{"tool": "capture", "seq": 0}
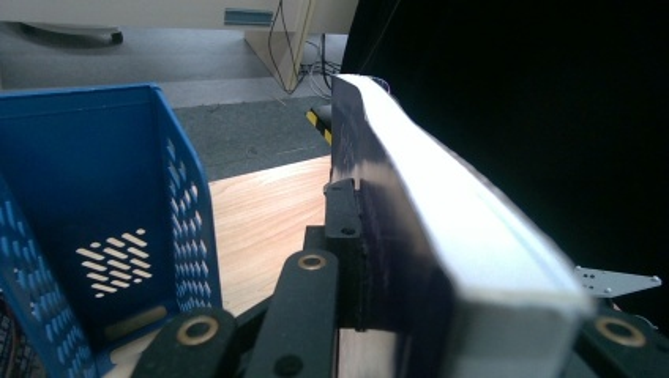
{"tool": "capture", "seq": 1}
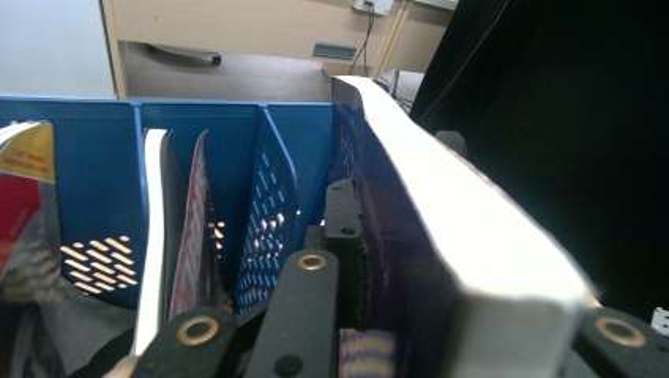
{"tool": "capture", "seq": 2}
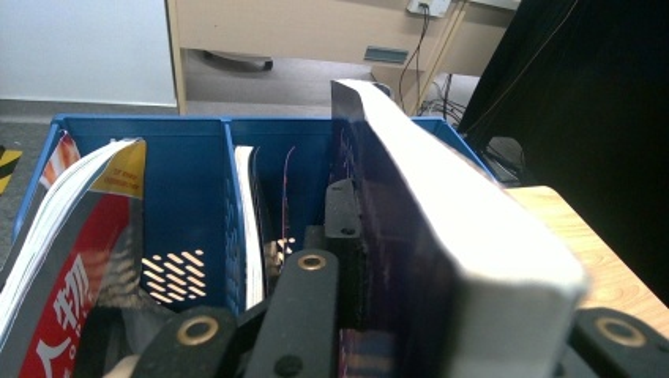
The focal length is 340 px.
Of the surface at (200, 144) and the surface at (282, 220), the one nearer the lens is the surface at (200, 144).
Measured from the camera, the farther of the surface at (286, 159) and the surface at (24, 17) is the surface at (24, 17).
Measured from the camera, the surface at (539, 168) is 1677 millimetres away.
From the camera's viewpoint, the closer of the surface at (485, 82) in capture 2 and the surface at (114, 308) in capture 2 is the surface at (114, 308) in capture 2.
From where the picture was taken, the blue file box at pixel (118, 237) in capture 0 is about 275 millimetres away.
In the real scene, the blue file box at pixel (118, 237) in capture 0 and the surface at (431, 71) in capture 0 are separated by 1594 millimetres, point to point.
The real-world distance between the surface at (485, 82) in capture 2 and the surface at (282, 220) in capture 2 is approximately 1553 millimetres.
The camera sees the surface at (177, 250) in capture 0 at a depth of 291 millimetres.
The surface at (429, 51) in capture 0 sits 1602 millimetres from the camera.
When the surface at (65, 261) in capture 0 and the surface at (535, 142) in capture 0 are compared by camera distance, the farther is the surface at (535, 142) in capture 0.
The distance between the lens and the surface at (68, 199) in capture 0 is 224 millimetres.
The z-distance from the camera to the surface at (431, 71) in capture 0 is 1614 millimetres.
